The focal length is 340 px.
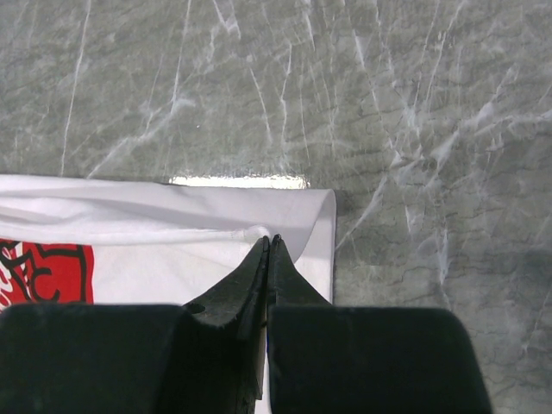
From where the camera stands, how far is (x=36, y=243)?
33.3 centimetres

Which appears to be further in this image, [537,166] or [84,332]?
[537,166]

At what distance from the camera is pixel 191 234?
255 millimetres

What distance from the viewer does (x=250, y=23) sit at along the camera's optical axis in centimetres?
24.0

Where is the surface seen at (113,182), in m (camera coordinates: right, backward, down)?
(-0.146, -0.290, -0.020)

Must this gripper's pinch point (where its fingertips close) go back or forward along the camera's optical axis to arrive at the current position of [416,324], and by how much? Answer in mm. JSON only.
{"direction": "back", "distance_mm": 117}

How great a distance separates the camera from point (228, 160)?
25.0cm

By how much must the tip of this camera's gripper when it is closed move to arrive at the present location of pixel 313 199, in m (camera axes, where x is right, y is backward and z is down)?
(0.025, -0.069, -0.022)

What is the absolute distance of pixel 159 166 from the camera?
0.275 metres

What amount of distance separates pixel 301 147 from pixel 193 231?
0.102 meters

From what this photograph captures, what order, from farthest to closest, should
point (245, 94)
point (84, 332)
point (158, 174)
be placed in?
point (158, 174) > point (245, 94) > point (84, 332)

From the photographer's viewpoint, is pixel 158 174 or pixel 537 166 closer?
pixel 537 166

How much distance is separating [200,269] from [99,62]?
206 mm

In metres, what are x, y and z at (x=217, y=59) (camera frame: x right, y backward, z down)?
(-0.048, -0.251, -0.109)

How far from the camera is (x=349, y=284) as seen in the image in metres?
0.218

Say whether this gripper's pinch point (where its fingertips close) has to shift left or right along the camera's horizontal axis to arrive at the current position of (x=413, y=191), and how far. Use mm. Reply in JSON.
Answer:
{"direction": "right", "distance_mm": 84}

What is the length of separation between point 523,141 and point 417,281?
9.6 cm

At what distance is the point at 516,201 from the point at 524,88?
61 millimetres

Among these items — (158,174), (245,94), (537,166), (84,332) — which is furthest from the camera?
(158,174)

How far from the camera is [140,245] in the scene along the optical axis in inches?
11.06

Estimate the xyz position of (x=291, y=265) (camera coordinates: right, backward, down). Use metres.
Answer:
(0.003, -0.110, 0.019)

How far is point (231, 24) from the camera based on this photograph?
0.246 metres

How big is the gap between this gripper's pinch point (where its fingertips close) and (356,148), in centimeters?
10.0

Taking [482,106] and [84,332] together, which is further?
[482,106]

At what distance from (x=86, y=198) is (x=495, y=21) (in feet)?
1.074

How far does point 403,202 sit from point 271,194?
86 mm

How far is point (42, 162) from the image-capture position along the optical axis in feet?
1.084
